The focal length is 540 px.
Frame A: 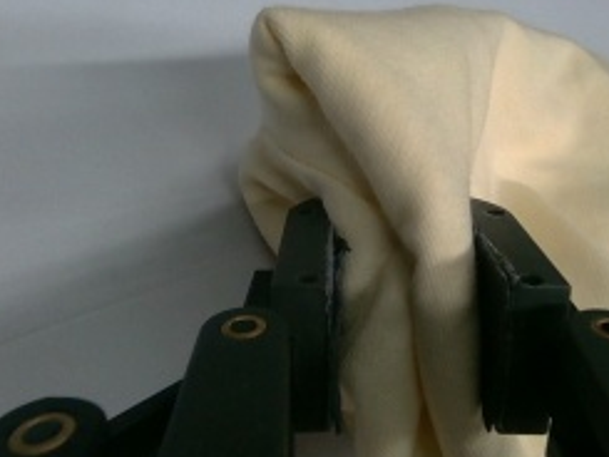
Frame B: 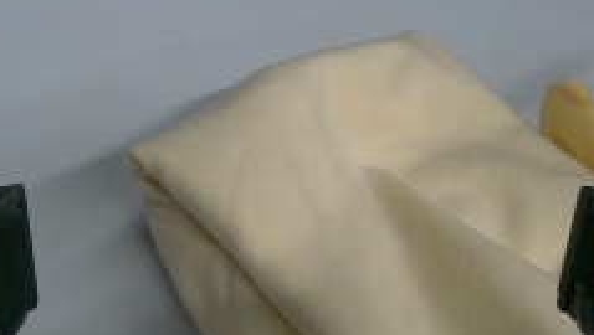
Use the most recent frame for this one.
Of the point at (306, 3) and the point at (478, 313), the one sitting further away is the point at (306, 3).
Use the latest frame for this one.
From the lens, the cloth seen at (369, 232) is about 17 centimetres away.
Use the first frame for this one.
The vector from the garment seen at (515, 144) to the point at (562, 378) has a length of 9 centimetres.
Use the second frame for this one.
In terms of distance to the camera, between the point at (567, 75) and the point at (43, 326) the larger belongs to the point at (567, 75).
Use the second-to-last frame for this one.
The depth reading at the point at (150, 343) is 10 centimetres.
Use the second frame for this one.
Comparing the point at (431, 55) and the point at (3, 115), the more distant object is the point at (431, 55).
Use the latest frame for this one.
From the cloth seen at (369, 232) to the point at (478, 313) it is 4 centimetres.
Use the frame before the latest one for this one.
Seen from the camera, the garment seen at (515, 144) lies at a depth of 15 centimetres.
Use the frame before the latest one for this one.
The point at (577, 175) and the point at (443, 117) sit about 9 centimetres from each other.
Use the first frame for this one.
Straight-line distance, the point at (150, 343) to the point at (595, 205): 12 centimetres.
